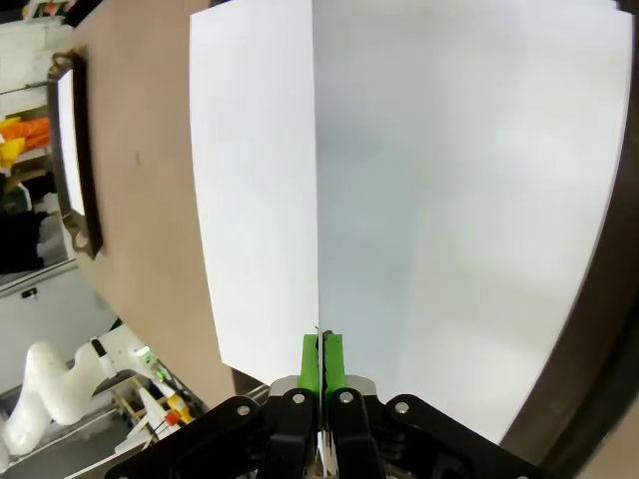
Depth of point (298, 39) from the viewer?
Looks like 18.2cm.
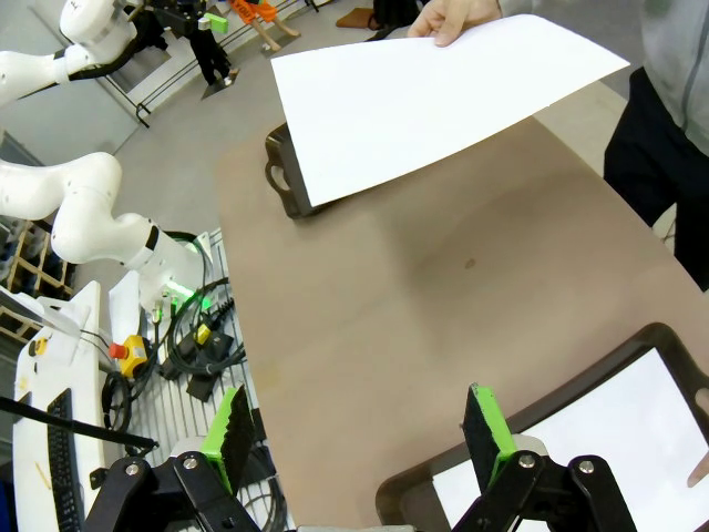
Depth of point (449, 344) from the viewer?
Looks like 48.3cm.
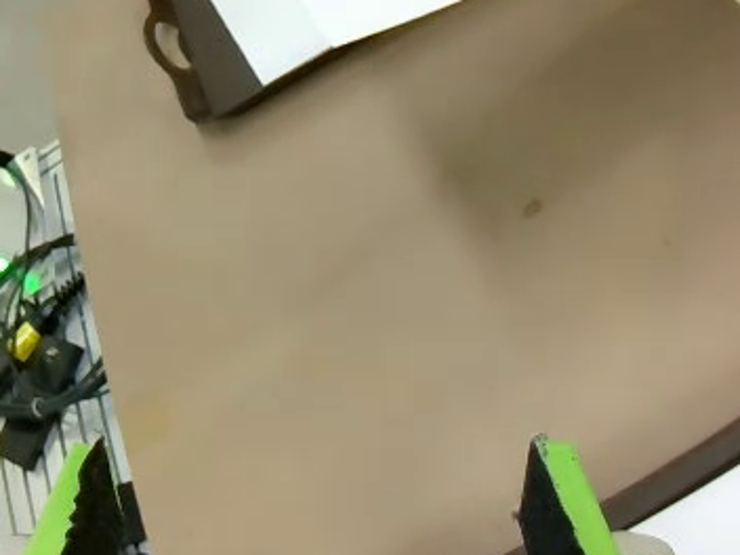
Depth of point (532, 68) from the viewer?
Looks like 57.8cm.
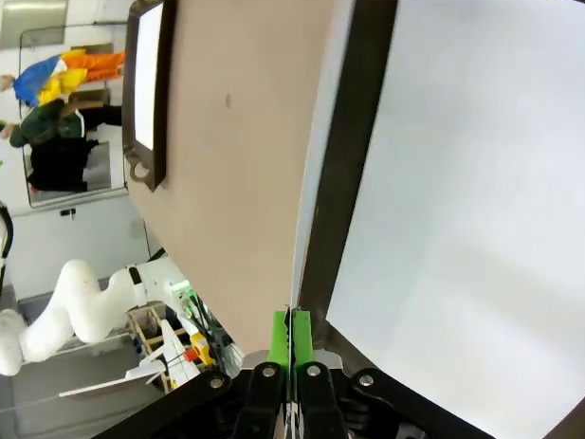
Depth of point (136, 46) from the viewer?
Looks like 68.2cm.
